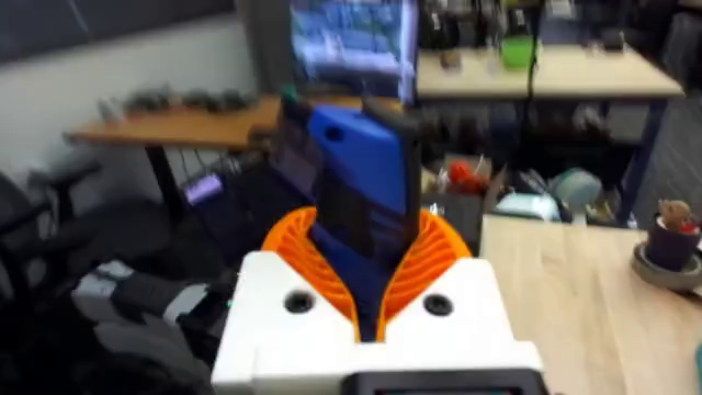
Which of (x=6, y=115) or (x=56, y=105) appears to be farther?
(x=56, y=105)

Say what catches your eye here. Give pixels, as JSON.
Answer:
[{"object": "blue screwdriver", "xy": [362, 181]}]

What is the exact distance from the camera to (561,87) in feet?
6.261

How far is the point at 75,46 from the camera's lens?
6.986 ft

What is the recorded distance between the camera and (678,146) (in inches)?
115.94

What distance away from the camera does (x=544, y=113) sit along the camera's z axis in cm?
251.0

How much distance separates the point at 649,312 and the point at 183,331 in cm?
68.8

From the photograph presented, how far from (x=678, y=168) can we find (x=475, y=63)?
158.8 centimetres

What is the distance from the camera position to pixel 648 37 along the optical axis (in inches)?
170.07

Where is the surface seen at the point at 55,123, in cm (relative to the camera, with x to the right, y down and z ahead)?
(-154.8, -35.3, 206.3)

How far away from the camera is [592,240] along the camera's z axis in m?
0.795

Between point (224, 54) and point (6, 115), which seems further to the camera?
point (224, 54)

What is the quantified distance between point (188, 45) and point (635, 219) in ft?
9.948

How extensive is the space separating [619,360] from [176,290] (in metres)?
0.608

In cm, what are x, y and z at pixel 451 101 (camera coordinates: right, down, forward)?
(49.0, -46.3, 205.8)

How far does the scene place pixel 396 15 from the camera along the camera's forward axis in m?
1.344

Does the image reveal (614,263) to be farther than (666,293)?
Yes

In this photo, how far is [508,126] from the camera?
279.7 cm
